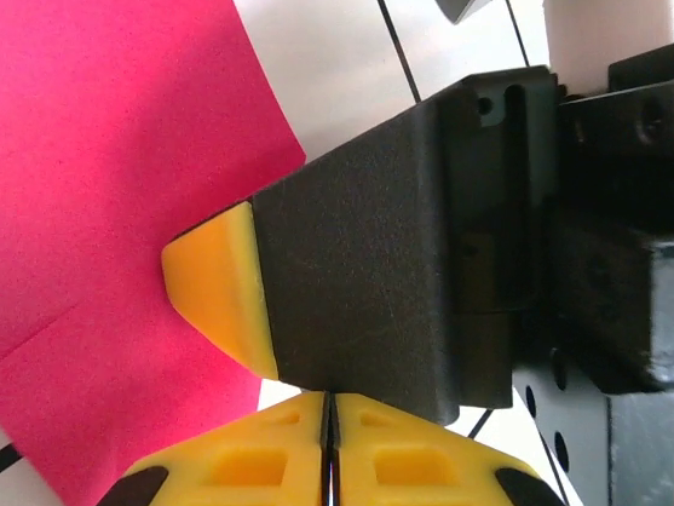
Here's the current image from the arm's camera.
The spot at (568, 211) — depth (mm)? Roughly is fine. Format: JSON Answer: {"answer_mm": 78}
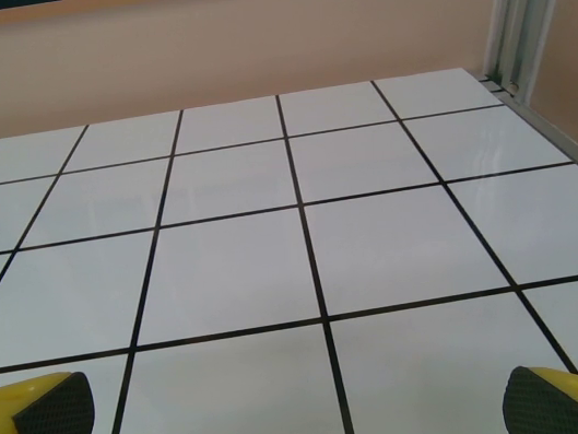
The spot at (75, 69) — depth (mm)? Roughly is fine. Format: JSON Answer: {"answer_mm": 441}
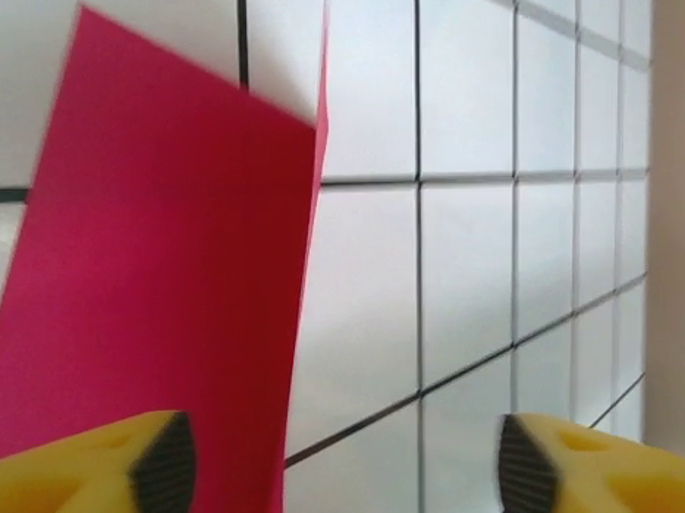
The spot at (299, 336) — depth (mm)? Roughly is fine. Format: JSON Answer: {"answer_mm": 213}
